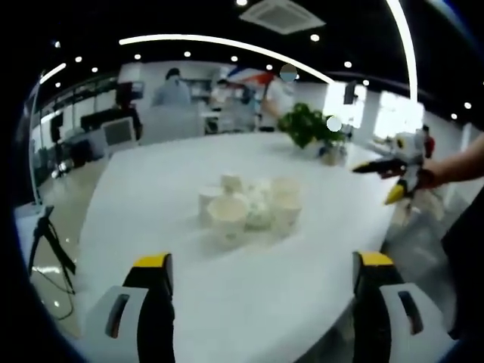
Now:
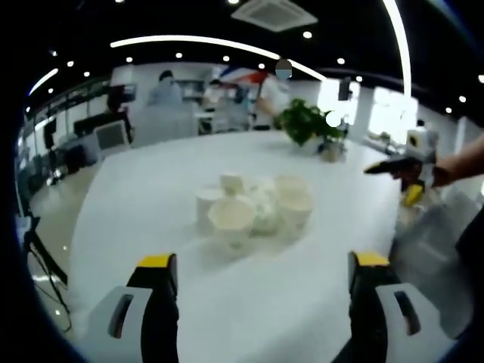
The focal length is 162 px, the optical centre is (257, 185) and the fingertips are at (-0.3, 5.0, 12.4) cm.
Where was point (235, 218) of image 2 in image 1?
[231, 212]
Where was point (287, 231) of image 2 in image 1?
[278, 227]
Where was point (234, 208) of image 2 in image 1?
[230, 205]
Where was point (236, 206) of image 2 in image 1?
[232, 203]
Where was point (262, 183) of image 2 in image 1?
[259, 183]
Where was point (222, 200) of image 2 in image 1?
[221, 197]
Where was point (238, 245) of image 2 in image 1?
[233, 237]
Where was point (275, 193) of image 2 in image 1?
[270, 193]
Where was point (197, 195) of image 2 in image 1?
[200, 192]
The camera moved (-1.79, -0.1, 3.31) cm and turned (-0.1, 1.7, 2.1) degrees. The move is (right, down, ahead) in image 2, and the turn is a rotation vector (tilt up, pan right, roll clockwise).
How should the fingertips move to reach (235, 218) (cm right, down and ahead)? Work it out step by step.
Same point in image 1: (231, 212)
Lens distortion: small
With the camera's turn undone = (231, 212) rotated by (0.1, -1.7, -2.1) degrees = (227, 213)
Shift in x = 227 - 235 = -8 px, too small to triangulate
Estimated depth ≈ 24.2 cm
Right of the camera = (x - centre x) * depth / focal length = (235 - 257) * 24.2 / 162 = -3.3 cm
Down from the camera = (y - centre y) * depth / focal length = (218 - 185) * 24.2 / 162 = 4.9 cm
Offset = (right, down, depth) - fingertips = (-3.3, 4.9, 24.2) - (-0.3, 5.0, 12.4) = (-3.0, -0.1, 11.8) cm
Is that point where the fingertips would close? no
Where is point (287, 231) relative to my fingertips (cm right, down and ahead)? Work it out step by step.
Same point in image 1: (278, 227)
Lens distortion: too large to triangulate
Estimated depth ≈ 29.1 cm
Right of the camera ≈ 5.7 cm
Down from the camera ≈ 8.5 cm
Offset = (right, down, depth) - fingertips = (5.7, 8.5, 29.1) - (-0.3, 5.0, 12.4) = (6.0, 3.5, 16.7) cm
Is that point where the fingertips would close? no
